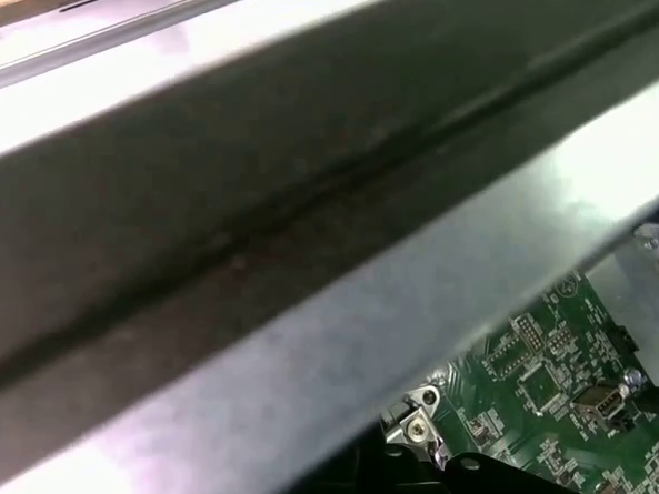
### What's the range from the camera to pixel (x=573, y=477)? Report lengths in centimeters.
18 cm or so.

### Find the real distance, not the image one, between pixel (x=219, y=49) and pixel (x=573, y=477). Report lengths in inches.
I get 10 in.

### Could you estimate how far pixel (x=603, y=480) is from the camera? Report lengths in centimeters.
19 cm.

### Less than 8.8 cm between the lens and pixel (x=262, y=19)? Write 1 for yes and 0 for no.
0

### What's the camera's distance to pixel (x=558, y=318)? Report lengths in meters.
Around 0.20 m.

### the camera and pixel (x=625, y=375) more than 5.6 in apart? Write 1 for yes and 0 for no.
1

